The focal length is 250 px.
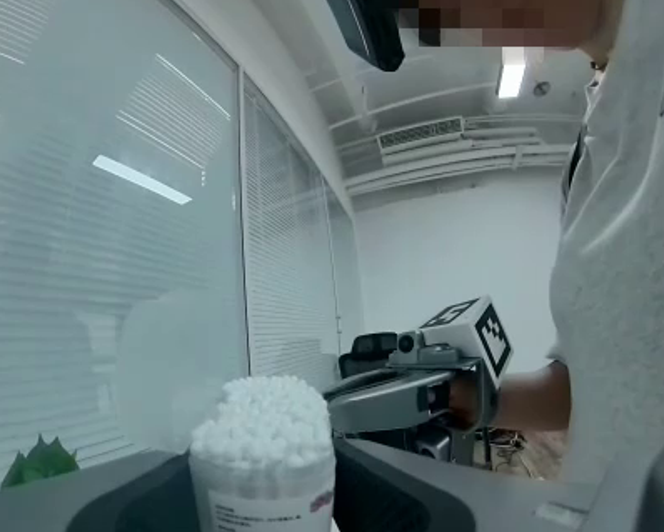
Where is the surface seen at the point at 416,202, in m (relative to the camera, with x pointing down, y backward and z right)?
(-0.752, -3.039, 0.990)

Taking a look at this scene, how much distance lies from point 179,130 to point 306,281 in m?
0.865

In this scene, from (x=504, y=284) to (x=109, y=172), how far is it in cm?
318.0

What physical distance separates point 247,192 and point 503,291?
274.3 cm

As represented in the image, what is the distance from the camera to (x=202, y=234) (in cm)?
63.9

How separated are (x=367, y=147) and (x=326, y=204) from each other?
137.6 cm

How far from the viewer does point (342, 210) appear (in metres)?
2.507

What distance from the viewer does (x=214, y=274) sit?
2.142ft

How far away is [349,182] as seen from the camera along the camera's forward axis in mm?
2842

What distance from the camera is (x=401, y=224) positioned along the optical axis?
3007mm

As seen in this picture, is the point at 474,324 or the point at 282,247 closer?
the point at 474,324

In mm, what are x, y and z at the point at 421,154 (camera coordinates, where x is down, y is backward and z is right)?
(-1142, -2582, 921)

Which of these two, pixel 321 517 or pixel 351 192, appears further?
pixel 351 192

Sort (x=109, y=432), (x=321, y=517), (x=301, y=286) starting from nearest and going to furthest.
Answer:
(x=321, y=517)
(x=109, y=432)
(x=301, y=286)

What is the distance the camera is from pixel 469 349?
196 millimetres

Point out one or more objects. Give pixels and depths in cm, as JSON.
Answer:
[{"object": "cotton swab container", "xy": [262, 519], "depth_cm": 4.7}]

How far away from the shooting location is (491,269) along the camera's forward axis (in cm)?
264.8

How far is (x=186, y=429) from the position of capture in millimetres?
436
